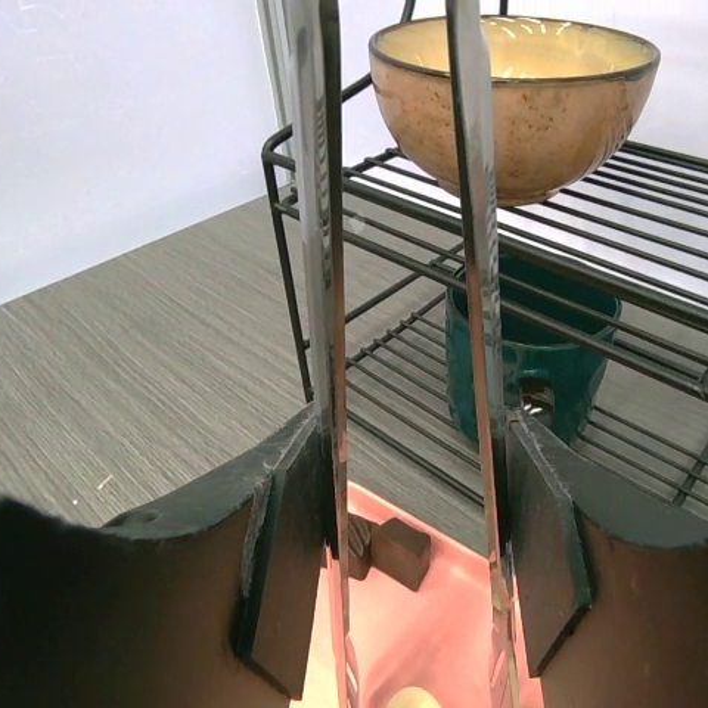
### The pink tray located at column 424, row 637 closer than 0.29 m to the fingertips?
Yes

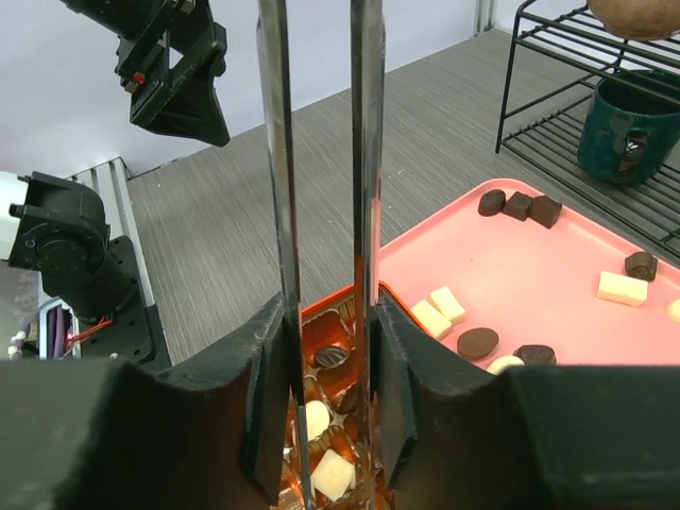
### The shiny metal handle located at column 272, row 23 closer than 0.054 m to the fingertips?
No

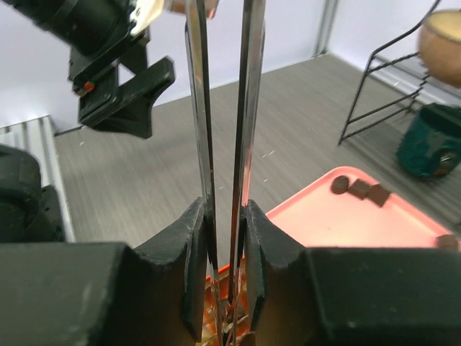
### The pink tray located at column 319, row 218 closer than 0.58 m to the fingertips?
Yes

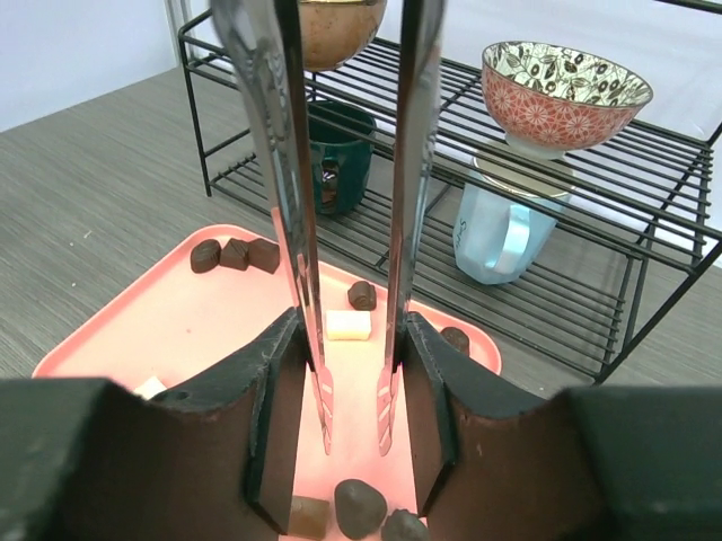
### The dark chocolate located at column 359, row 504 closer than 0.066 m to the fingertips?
No

